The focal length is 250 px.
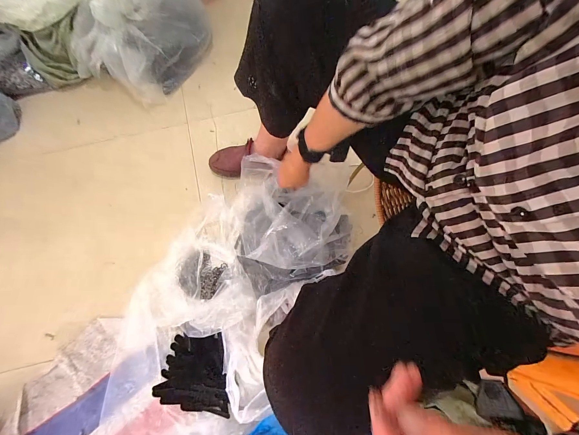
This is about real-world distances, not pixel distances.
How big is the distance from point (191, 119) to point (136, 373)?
2.412ft

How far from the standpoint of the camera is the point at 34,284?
0.704 m

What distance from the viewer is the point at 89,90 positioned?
835 mm

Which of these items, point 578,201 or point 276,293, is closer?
point 578,201

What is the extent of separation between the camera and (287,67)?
0.465 m

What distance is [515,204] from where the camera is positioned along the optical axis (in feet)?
0.635

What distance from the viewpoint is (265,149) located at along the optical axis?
67.0 centimetres

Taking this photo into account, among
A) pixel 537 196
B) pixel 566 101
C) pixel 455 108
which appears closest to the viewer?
pixel 566 101

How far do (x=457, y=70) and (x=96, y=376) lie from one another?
904mm

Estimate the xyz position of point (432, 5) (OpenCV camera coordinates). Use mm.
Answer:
(119, -176, 210)

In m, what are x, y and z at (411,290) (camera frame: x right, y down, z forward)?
(0.165, 0.098, 0.340)

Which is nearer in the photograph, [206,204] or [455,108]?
[455,108]

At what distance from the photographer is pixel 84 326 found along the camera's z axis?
691 millimetres

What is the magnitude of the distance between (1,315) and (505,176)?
1103 mm

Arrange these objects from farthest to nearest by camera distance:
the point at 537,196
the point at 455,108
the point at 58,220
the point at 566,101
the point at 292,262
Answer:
the point at 58,220 → the point at 292,262 → the point at 455,108 → the point at 537,196 → the point at 566,101

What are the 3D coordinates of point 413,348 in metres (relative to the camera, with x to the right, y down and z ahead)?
(0.147, 0.155, 0.299)

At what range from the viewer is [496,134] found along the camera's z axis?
7.52 inches

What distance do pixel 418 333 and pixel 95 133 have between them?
1046 millimetres

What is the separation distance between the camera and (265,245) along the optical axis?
0.568 metres

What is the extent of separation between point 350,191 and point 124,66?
2.536 feet

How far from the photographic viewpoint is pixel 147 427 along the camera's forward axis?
23.39 inches

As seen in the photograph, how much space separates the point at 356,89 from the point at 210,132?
0.632 m

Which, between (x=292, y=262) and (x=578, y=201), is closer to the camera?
(x=578, y=201)
